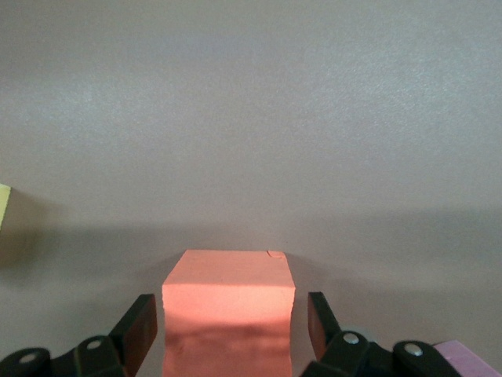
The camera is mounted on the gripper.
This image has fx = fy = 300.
Question: What is the fingertip distance to the pink block at (227, 298)? Tell me briefly.
Answer: The gap is 2.5cm.

